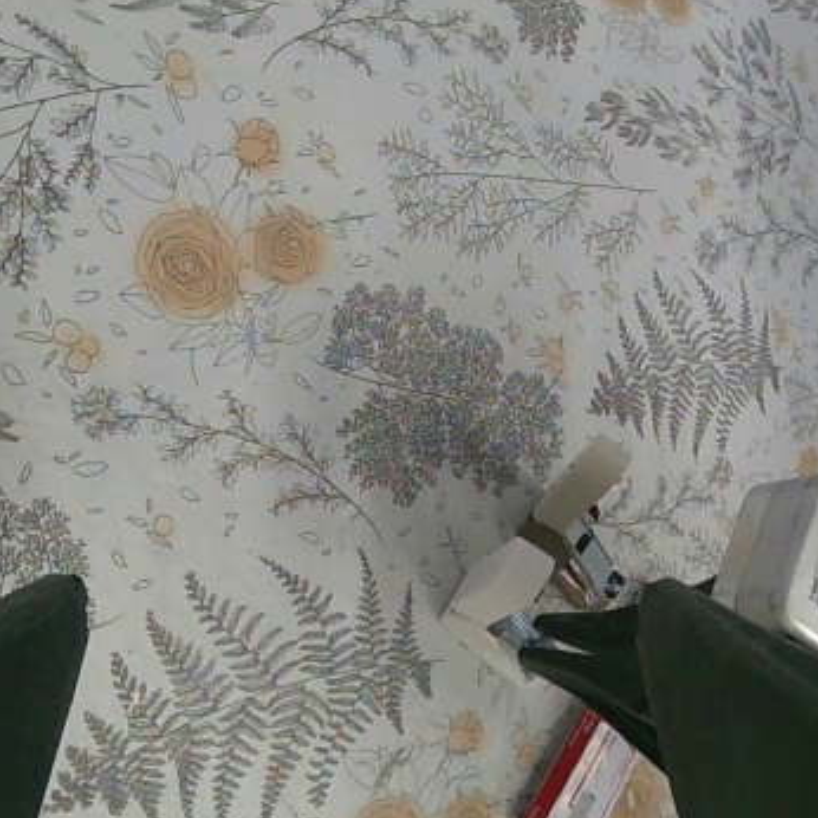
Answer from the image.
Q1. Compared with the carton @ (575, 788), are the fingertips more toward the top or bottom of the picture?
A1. top

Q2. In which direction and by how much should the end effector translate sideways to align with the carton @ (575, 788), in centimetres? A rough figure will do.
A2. right by 9 centimetres

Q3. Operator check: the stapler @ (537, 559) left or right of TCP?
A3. right

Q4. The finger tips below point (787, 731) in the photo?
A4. no

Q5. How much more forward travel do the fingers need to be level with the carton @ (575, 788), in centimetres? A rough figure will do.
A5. 7 centimetres

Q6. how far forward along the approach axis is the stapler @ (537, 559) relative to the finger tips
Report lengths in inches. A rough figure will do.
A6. 4 inches

